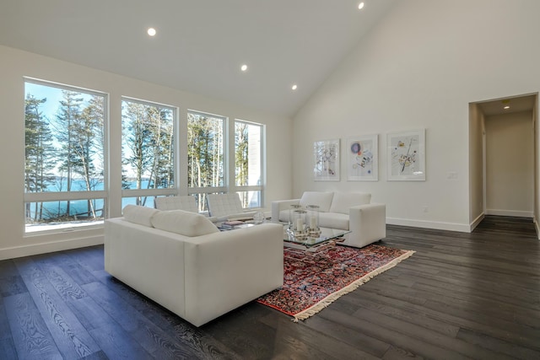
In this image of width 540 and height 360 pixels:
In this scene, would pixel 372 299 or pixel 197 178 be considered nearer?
pixel 372 299

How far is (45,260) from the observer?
3.69m

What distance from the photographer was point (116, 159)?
484 cm

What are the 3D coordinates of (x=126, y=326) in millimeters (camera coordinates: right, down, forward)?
(-1028, 1049, 2037)

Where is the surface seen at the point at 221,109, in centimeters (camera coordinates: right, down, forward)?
(-111, -161, 649)

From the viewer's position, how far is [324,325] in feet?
6.66

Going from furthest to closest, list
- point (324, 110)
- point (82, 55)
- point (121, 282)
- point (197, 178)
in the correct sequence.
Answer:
point (324, 110), point (197, 178), point (82, 55), point (121, 282)

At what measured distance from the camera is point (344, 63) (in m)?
7.02

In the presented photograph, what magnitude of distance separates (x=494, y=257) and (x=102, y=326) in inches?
174

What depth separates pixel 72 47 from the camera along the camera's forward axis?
411 centimetres

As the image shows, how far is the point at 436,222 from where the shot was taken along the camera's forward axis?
5699mm

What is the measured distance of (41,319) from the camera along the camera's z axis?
7.11 feet

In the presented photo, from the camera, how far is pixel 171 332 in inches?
76.8

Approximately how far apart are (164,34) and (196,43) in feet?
1.78

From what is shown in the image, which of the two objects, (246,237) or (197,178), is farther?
(197,178)

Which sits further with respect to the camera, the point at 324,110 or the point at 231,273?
the point at 324,110

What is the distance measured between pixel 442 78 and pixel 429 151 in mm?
1434

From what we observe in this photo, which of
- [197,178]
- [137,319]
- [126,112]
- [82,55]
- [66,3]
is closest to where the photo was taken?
[137,319]

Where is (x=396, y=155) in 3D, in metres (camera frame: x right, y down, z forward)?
(2.74, -0.53, 6.16)

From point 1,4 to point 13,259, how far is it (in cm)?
315

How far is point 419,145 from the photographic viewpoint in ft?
19.2

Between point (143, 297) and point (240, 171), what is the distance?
15.3 ft

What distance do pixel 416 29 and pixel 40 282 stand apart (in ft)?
24.4
